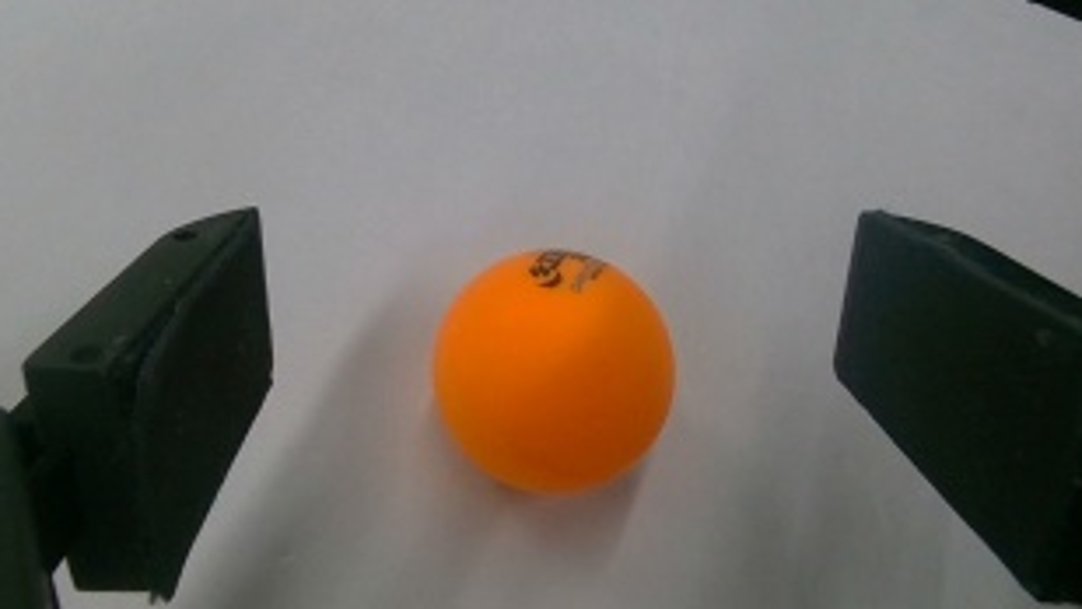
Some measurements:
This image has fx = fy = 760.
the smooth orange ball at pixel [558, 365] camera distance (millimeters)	112
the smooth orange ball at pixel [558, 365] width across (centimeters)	3.7
